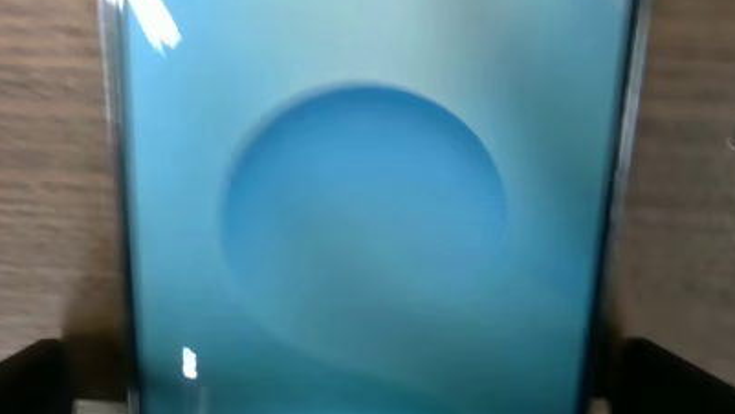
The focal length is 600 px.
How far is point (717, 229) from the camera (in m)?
0.090
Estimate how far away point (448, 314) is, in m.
0.086
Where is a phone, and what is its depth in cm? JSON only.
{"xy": [374, 33], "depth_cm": 7.9}
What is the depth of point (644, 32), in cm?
8.3
